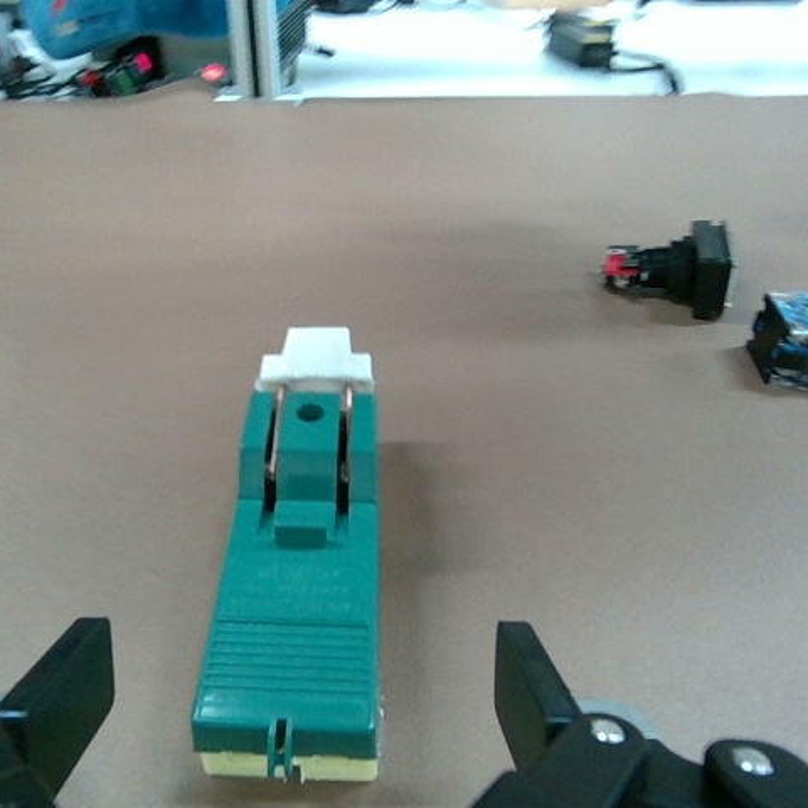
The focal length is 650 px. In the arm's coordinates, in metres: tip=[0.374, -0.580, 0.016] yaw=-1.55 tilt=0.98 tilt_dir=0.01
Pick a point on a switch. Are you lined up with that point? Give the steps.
Switch: at (298, 590)
Going straight down, the gripper lands at: (304, 657)
Gap right in the image: about -0.002 m
Gap up in the image: about 0.014 m
Image right, in the arm's axes = (cos(yaw), sin(yaw)) = (cos(-1.55), sin(-1.55)) = (0.021, -1.000)
Image up, in the arm's axes = (-sin(yaw), cos(yaw)) = (1.000, 0.021)
Move = gap right * image right + gap up * image up = -0.002 * (0.021, -1.000) + 0.014 * (1.000, 0.021) = (0.014, 0.002) m
Goal = tip + move = (0.374, -0.580) + (0.014, 0.002) = (0.388, -0.578) m
Length of the move = sqrt(0.014^2 + 0.002^2) = 0.014 m
Lined up (within 0.02 m)? 0.014 < 0.02, so yes
